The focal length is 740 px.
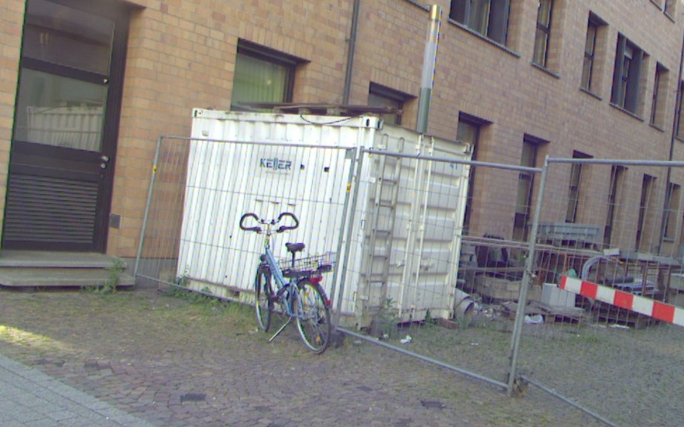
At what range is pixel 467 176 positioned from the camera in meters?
9.91

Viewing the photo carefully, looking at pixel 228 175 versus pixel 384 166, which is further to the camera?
pixel 228 175

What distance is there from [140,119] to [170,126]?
46 centimetres

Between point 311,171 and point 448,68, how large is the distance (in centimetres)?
719

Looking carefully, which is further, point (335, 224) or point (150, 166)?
point (150, 166)

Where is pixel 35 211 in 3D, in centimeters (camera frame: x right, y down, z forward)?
(-370, -1, 956)

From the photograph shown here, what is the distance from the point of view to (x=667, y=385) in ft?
23.6

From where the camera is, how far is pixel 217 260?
9.67 m

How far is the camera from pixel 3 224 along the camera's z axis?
9.17 metres

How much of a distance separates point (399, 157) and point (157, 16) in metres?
4.56

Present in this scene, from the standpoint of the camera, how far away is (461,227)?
9.98m

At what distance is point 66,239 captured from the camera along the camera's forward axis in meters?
9.88

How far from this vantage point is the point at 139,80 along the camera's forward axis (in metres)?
10.0

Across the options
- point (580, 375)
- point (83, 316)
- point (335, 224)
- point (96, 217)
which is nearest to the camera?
point (580, 375)

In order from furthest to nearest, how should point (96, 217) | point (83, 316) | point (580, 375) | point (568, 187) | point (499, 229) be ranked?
point (568, 187), point (499, 229), point (96, 217), point (83, 316), point (580, 375)

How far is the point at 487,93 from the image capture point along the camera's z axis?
53.6 feet

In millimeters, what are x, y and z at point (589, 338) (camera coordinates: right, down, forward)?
(3281, 1600, 9525)

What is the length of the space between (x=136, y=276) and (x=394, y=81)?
6149mm

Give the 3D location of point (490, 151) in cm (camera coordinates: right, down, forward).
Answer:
(341, -136, 1676)

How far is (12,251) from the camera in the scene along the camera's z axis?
939cm

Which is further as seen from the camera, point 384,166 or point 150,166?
point 150,166

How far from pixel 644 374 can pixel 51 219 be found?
7.31 meters

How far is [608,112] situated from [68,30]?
51.5ft
